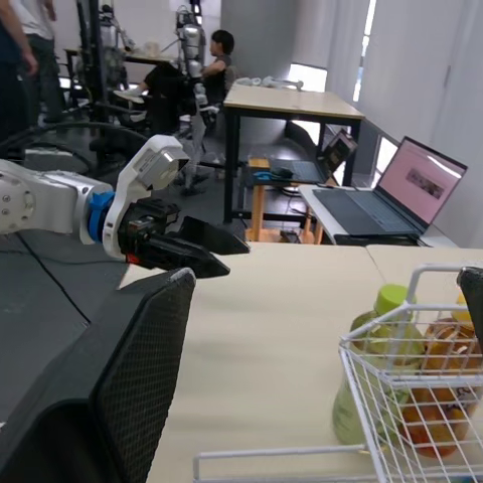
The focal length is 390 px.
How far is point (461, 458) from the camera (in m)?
0.350
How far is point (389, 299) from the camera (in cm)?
30.1
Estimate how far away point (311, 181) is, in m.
1.634
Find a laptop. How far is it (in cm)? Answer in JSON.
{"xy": [420, 180], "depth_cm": 117.3}
